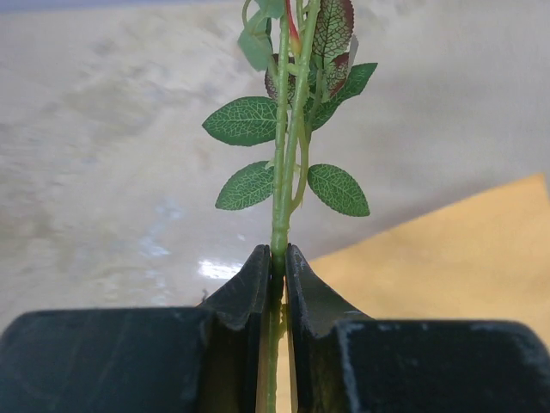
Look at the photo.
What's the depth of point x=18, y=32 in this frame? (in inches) 16.0
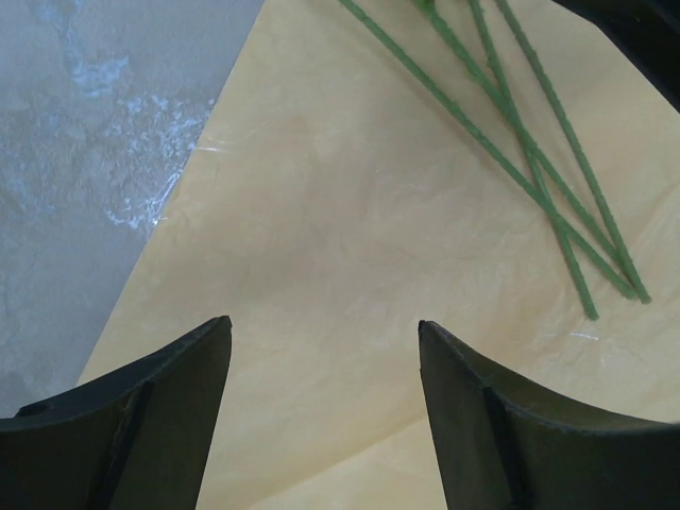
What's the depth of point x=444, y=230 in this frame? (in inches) 10.1
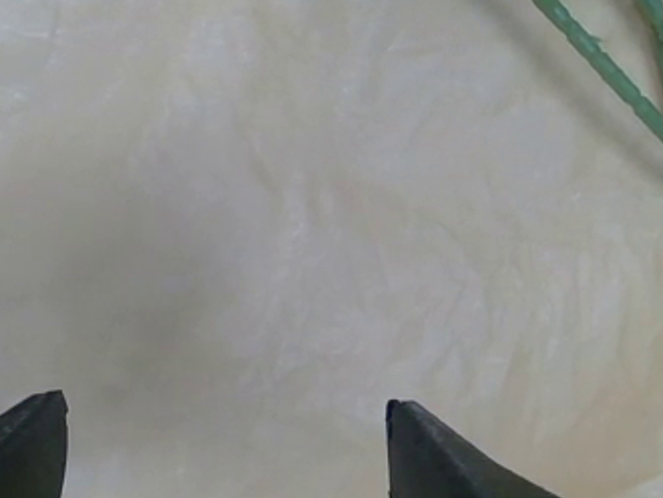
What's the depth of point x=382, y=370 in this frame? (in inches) 9.4
